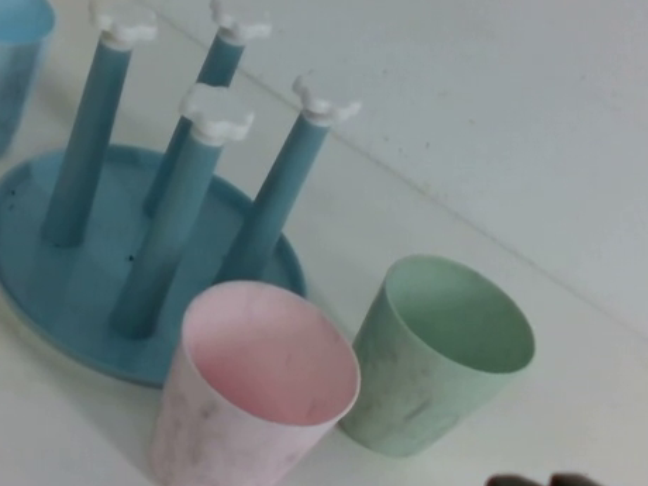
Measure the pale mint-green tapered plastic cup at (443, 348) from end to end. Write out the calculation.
Real size: about 10.3 cm
Endpoints: (391, 455), (480, 274)
Size in pixels = sqrt((480 - 391)^2 + (455 - 274)^2) = 202 px
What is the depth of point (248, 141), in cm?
62.1
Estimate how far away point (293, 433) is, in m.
0.325
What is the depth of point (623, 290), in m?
0.622
